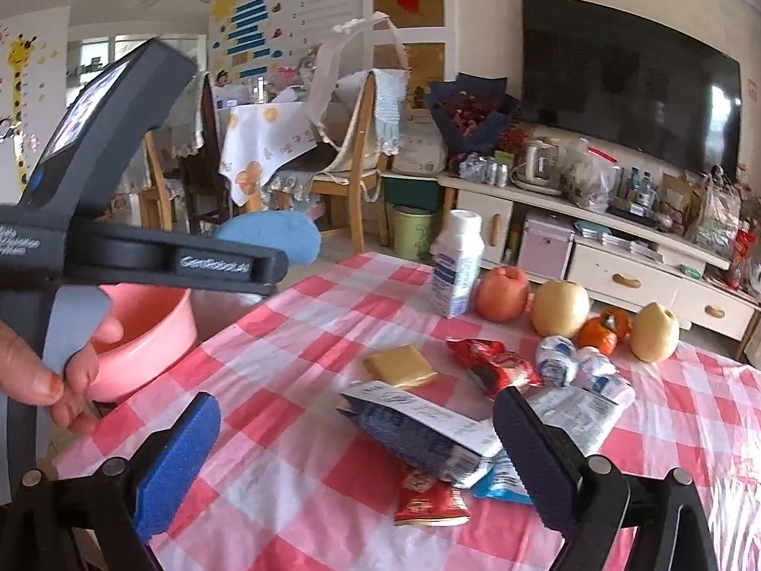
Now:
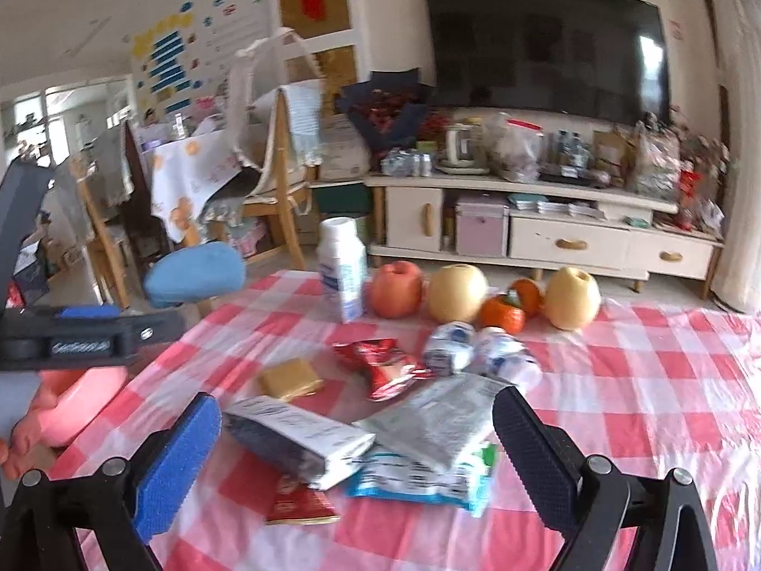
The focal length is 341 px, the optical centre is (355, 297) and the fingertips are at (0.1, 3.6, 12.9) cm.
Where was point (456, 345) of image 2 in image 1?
[567, 358]
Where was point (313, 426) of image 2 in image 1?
[453, 421]
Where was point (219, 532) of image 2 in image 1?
[326, 530]
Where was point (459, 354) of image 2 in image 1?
[570, 368]
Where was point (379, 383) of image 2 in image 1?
[501, 384]
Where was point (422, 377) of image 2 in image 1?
[536, 384]
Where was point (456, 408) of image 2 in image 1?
[574, 418]
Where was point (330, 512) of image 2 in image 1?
[463, 512]
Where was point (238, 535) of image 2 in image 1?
[351, 534]
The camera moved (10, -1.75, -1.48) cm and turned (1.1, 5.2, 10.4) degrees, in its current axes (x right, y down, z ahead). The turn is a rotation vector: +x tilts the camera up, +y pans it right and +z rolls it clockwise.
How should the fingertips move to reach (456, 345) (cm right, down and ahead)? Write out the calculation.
Match in image 1: (567, 358)
Lens distortion: too large to triangulate
Depth by eye ≈ 34.1 cm
Right of the camera ≈ 10.4 cm
Down from the camera ≈ 5.0 cm
Offset = (right, down, depth) - fingertips = (10.4, 5.0, 34.1) - (0.1, 3.6, 12.9) = (10.3, 1.4, 21.2) cm
Is that point where the fingertips would close? no
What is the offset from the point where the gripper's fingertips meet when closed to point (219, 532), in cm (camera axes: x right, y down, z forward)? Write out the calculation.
Match in image 1: (326, 530)
Lens distortion: too large to triangulate
Depth by eye ≈ 20.6 cm
Right of the camera ≈ -10.7 cm
Down from the camera ≈ 18.6 cm
Offset = (right, down, depth) - fingertips = (-10.7, 18.6, 20.6) - (0.1, 3.6, 12.9) = (-10.8, 15.0, 7.7) cm
Is that point where the fingertips would close? no
